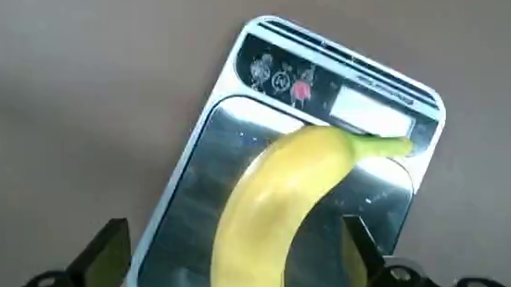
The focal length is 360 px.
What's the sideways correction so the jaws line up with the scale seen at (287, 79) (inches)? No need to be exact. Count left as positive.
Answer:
-1
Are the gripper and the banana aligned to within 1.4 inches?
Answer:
yep
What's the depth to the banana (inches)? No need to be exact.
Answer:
7
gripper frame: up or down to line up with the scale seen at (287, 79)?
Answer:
up
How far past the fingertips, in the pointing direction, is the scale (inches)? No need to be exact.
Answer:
3
